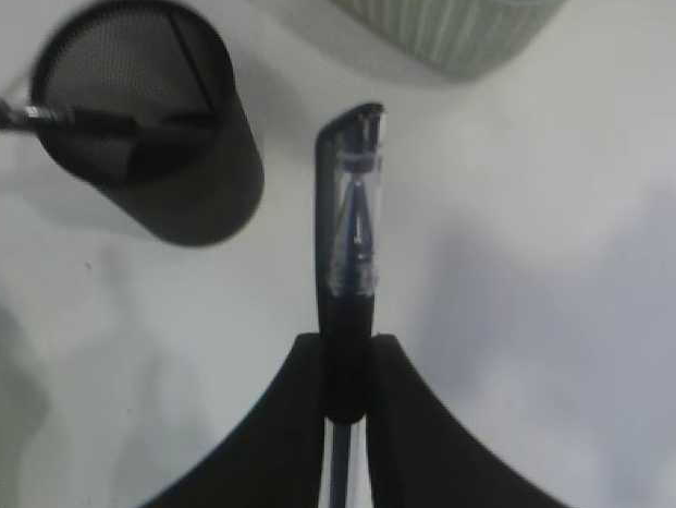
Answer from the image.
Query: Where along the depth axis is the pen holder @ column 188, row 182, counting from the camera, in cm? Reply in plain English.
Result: Along the camera's viewing axis, the pen holder @ column 188, row 182 is 23.5 cm out.
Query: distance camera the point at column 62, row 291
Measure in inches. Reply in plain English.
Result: The camera is separated from the point at column 62, row 291 by 11.6 in.
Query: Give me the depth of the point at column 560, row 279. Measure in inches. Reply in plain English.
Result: Along the camera's viewing axis, the point at column 560, row 279 is 12.0 in out.
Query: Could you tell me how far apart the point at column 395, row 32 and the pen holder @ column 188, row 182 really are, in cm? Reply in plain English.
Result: The vector from the point at column 395, row 32 to the pen holder @ column 188, row 182 has a length of 16.6 cm.
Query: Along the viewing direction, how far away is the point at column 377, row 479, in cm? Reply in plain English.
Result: The range from the camera to the point at column 377, row 479 is 10.7 cm.
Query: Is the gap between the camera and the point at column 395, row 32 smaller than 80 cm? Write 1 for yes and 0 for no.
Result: 1
